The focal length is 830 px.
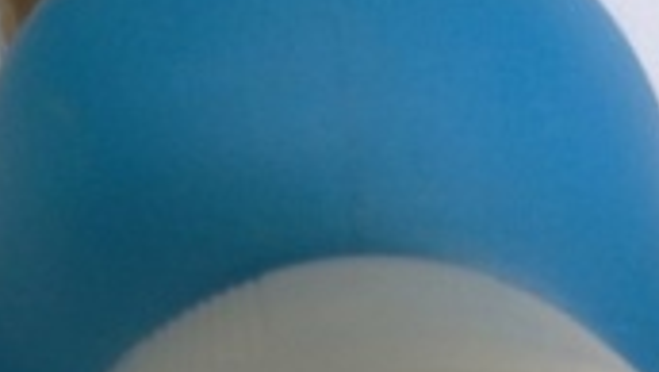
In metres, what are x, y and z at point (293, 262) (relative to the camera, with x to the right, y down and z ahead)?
(-0.004, 0.007, 0.079)

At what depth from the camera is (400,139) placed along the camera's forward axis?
0.275 feet

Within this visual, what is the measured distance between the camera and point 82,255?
81 millimetres

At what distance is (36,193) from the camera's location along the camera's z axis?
0.08 metres

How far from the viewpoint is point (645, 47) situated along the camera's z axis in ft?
1.36

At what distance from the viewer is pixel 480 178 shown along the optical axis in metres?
0.09

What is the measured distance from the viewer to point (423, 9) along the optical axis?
0.295 ft

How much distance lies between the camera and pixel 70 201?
0.271ft

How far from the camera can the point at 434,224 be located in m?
0.08

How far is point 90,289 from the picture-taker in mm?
81

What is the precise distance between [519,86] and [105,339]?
0.161ft

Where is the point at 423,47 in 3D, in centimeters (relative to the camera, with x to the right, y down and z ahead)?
(0.9, -1.4, 8.8)

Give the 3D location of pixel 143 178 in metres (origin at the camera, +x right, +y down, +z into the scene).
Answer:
(-0.019, -0.001, 0.081)

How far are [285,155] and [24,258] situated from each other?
1.16 inches
